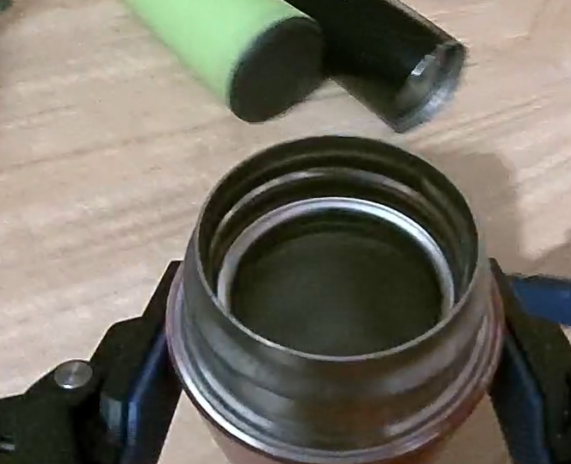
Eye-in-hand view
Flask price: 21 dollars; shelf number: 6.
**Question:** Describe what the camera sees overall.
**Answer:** An open metal container with a round mouth sits between dark gripper fingers above a light wood-look surface. Behind it lie a light green cylindrical object with a dark end and a black object with a shiny end.

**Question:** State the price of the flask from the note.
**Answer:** The flask's price is 21 dollars.

**Question:** Determine whether pixel <410, 174> is located at a distance greater than 250 mm from the camera. Answer yes or no.
**Answer:** no

**Question:** Need depth of pixel <78, 405> from the camera.
**Answer:** 78 mm or so.

**Question:** Of pixel <253, 377> and the point near <336, 18>, which lies nearer to the camera?
**Answer:** The closer one is pixel <253, 377>.

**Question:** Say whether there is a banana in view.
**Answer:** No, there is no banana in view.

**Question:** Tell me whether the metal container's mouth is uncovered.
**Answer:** Yes, the container's mouth is open.

**Question:** How far is the point near <207, 18> from me, looking through this camera?
**Answer:** 262 mm, roughly.

